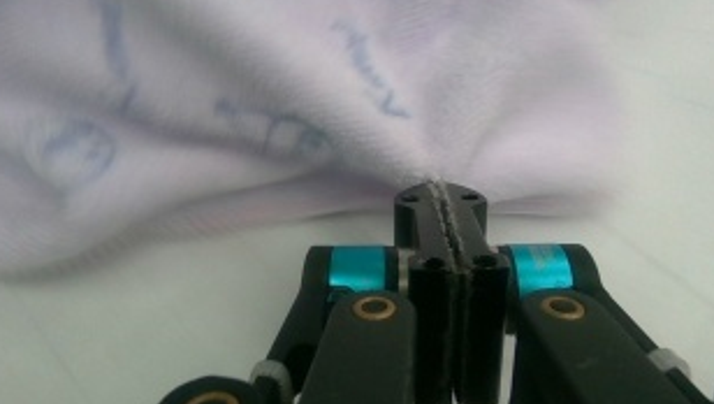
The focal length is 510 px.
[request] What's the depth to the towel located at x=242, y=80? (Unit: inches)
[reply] 5.5in
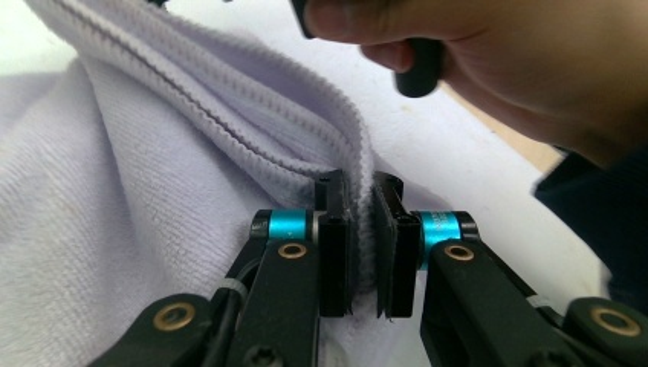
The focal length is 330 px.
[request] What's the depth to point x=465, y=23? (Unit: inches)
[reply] 4.0in
